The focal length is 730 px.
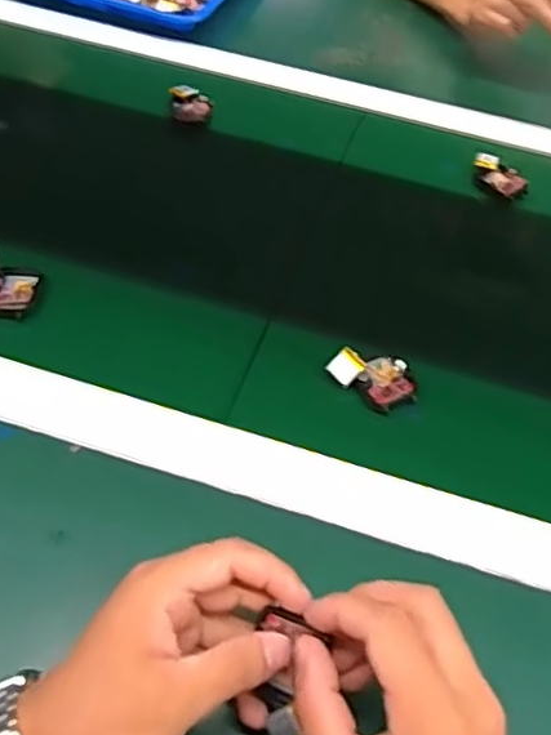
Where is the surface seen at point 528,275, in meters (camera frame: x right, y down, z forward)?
(0.349, -0.131, 0.971)

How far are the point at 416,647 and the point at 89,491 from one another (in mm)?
237

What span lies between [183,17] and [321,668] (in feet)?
2.156

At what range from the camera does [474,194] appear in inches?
25.60

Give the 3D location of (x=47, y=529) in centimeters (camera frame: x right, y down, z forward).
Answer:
(-13.1, 8.9, 45.8)

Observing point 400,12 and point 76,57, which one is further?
point 76,57

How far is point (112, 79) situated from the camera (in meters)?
1.209

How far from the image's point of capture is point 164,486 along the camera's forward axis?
19.12 inches

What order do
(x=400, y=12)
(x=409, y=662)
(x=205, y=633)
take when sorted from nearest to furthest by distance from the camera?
1. (x=409, y=662)
2. (x=205, y=633)
3. (x=400, y=12)

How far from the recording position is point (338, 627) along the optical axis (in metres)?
0.328

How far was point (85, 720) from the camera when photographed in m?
0.326

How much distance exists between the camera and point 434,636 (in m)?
0.323

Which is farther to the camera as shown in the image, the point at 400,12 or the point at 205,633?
the point at 400,12

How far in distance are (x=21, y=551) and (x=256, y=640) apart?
0.164 metres

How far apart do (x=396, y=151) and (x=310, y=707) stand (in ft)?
1.604

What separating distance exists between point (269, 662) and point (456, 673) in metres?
0.087

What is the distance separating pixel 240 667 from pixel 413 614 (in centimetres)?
8.1

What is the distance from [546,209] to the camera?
2.746 feet

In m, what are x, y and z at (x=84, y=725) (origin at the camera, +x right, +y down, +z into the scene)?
(-0.074, 0.137, 0.325)

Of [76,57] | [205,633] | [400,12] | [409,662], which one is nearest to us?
[409,662]

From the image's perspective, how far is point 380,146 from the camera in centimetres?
66.6

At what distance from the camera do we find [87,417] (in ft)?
1.800
